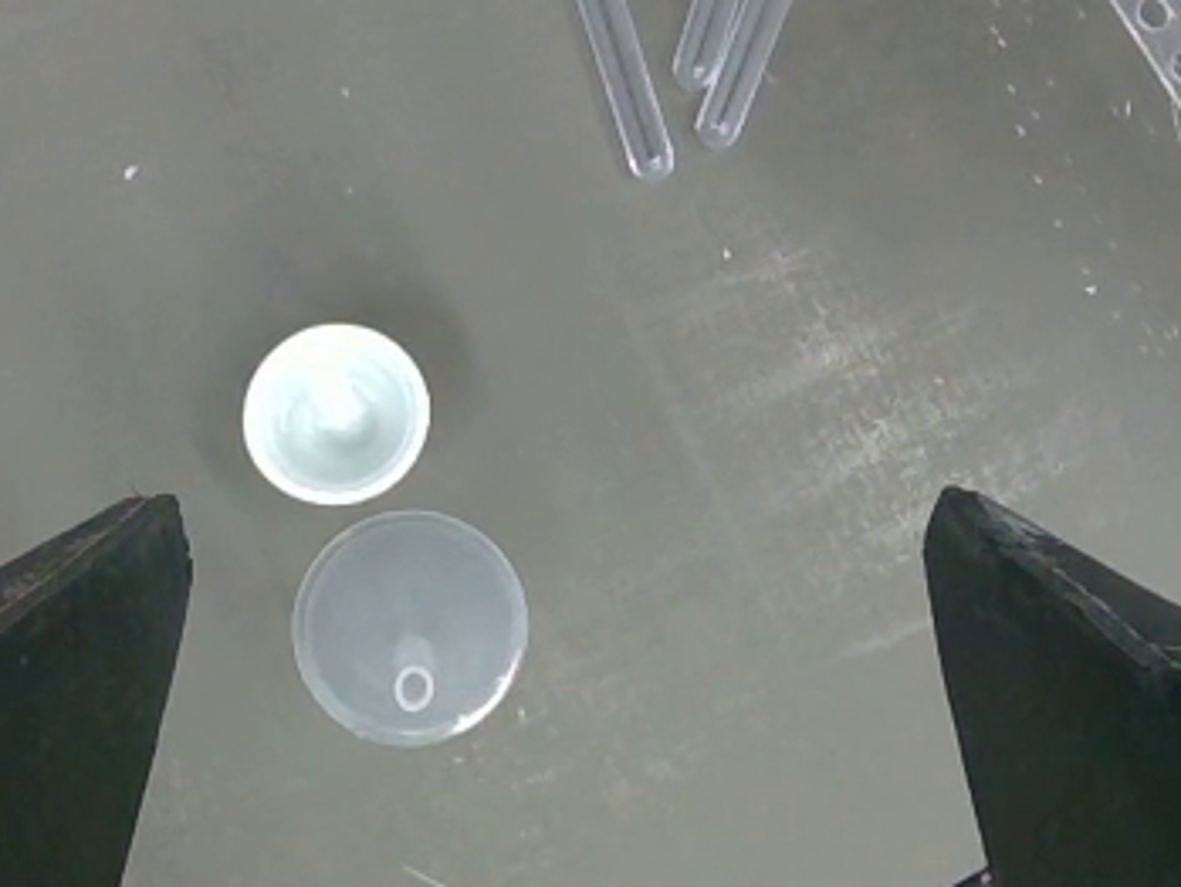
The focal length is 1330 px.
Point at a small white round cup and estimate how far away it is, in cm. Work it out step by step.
Location: (333, 421)
Opposite edges: (245, 414), (428, 414)
Span in the image = 428 - 245 = 183 px
Real span ≈ 4.5 cm
Distance = focal length × real span / span in the image = 1330 × 4.5 / 183 = 32.7 cm
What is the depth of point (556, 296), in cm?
37.7
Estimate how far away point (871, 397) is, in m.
0.39
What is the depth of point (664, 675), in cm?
37.3
